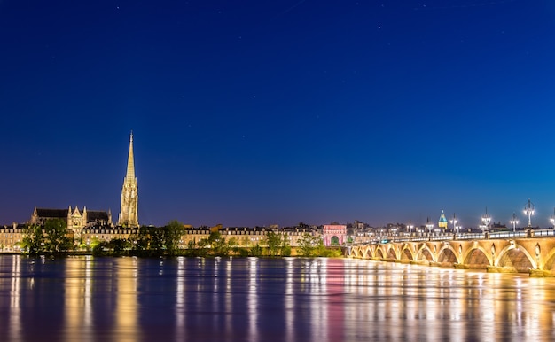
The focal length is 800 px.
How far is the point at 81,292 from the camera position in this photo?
54375 millimetres

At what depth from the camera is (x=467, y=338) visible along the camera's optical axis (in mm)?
29328

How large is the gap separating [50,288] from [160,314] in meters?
23.5

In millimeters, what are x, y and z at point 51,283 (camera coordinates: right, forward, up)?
(-19128, 67438, -9508)

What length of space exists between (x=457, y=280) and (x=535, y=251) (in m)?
8.01

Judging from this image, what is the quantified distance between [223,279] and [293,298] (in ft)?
90.1

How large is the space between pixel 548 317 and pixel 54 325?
2188 centimetres

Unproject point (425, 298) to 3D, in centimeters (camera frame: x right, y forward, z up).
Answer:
(892, 4806, -769)

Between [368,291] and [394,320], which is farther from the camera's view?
[368,291]

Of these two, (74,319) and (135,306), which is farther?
(135,306)

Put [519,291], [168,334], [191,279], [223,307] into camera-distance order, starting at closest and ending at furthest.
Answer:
[168,334] → [223,307] → [519,291] → [191,279]

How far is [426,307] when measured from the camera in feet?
135

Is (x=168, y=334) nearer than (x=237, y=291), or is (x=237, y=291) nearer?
(x=168, y=334)

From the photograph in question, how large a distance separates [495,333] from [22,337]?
59.0 feet

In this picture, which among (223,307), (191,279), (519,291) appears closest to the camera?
(223,307)

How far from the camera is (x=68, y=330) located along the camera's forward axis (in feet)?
105

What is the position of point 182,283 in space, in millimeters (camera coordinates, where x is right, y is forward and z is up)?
(-8222, 68625, -9675)

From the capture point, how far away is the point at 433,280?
70.2 meters

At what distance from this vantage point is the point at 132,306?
43.4 meters

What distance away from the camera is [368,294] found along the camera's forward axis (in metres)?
51.8

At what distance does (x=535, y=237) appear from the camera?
7231 centimetres

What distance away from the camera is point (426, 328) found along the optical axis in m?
32.1

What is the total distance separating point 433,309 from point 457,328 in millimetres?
8243
